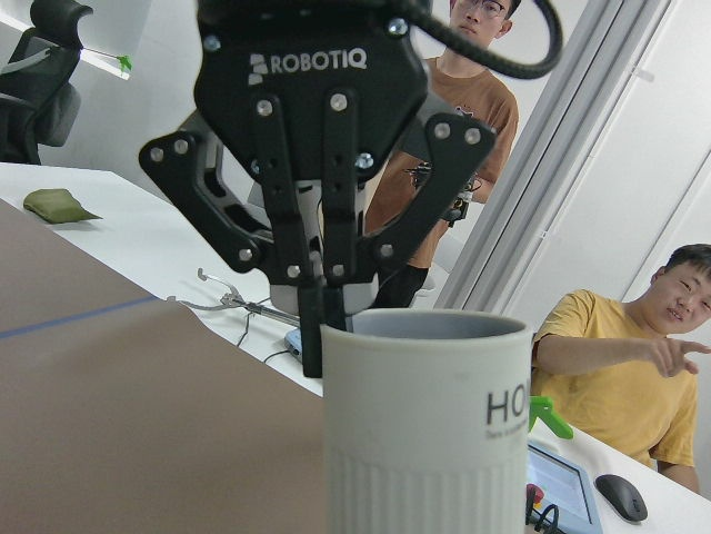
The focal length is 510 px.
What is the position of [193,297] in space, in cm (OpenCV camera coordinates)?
(-33.1, 6.5, 104.3)

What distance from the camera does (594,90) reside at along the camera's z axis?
1.684 feet

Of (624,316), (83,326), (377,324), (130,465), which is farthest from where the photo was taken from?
(624,316)

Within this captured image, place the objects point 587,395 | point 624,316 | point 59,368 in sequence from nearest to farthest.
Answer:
point 59,368
point 587,395
point 624,316

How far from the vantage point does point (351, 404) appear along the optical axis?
16.9 centimetres

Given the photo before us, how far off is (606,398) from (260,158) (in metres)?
1.45

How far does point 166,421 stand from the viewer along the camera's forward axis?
0.52 meters

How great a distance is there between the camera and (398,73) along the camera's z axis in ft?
0.55

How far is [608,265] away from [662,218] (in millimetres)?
293

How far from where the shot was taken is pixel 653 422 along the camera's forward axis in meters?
1.40

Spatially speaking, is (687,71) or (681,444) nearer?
(681,444)

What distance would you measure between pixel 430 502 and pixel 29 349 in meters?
0.52

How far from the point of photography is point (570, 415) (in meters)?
1.38

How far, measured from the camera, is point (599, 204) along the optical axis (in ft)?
7.52

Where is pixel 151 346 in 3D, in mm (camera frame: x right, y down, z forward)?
(-253, 100, 633)

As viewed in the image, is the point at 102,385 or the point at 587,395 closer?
the point at 102,385

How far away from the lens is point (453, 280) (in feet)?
1.90

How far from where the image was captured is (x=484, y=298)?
568 millimetres

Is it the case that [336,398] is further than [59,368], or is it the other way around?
[59,368]

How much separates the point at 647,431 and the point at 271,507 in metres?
1.27

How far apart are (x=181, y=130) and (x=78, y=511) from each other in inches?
13.63

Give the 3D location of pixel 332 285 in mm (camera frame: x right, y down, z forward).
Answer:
(-9, 7, 189)

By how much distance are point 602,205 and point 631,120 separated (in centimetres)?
37.4
